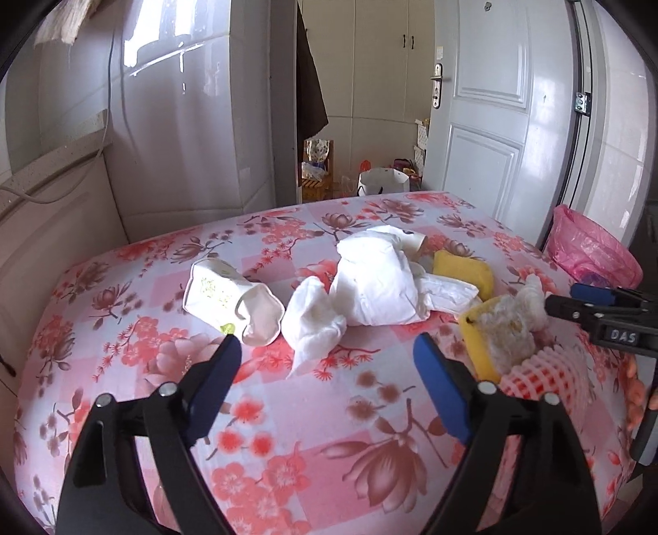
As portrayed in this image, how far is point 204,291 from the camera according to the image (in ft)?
0.66

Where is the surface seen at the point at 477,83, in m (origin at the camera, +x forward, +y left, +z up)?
(0.799, -0.716, 0.896)

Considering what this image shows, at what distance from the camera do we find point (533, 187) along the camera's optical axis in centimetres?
70.2

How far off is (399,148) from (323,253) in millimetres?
2024

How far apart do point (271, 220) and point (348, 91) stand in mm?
1884

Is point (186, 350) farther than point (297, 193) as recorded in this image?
No

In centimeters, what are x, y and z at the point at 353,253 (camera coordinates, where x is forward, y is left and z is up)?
(19.1, -1.9, 1.4)

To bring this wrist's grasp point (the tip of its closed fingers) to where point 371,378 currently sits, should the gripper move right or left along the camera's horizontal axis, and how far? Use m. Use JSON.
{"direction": "right", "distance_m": 0.032}

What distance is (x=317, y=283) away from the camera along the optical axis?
0.17m

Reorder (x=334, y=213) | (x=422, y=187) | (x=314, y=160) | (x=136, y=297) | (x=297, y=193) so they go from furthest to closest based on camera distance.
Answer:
(x=314, y=160) → (x=422, y=187) → (x=297, y=193) → (x=334, y=213) → (x=136, y=297)

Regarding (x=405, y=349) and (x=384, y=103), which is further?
(x=384, y=103)

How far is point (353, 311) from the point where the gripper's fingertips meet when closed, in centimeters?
6.7

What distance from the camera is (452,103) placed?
1024mm

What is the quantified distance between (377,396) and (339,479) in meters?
0.07

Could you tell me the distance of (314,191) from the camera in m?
1.64

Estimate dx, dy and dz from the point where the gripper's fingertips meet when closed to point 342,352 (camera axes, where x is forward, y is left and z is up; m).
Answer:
(0.061, -0.012, -0.029)

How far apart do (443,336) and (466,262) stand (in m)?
0.09

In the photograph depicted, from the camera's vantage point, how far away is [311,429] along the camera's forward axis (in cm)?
14.2

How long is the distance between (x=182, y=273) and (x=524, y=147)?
115.4cm

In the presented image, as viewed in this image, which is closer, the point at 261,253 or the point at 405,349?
the point at 405,349

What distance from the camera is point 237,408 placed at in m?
0.15

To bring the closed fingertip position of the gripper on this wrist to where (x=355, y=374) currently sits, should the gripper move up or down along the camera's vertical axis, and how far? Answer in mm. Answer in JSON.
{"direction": "down", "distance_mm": 42}

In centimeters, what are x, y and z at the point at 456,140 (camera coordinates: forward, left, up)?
(109.4, -68.5, 69.3)

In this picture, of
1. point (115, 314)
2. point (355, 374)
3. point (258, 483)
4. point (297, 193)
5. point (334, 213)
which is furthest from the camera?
point (297, 193)

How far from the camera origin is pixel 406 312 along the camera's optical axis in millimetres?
187

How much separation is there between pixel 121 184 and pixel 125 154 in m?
0.07

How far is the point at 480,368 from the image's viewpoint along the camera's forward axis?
0.16 m
